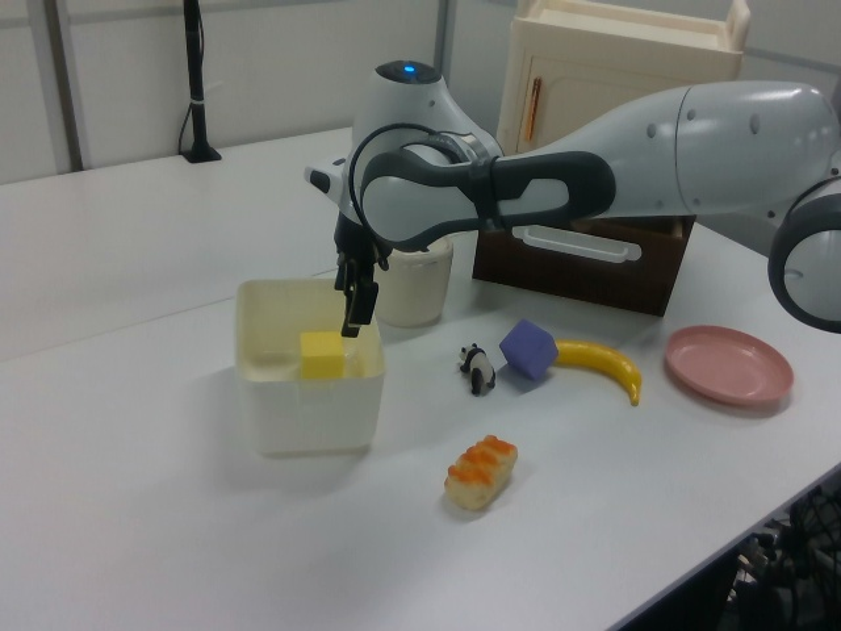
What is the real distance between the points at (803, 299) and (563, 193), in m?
0.210
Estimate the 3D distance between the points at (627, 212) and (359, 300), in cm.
36.7
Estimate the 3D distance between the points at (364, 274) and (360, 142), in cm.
17.4
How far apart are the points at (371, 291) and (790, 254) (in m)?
0.493
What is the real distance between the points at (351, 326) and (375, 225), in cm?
24.8
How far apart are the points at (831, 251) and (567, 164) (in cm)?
21.8
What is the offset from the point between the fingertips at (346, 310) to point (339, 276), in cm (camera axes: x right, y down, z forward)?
-1.0, -4.6, 1.5
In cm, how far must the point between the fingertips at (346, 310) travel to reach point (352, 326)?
6.1
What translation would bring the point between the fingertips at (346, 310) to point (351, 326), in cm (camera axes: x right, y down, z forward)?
1.2, 2.0, -5.7
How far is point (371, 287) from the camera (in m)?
0.952
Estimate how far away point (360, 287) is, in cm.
94.8
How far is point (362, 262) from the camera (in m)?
0.960
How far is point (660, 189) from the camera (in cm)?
67.8
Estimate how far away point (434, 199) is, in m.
0.744
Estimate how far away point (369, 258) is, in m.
0.957
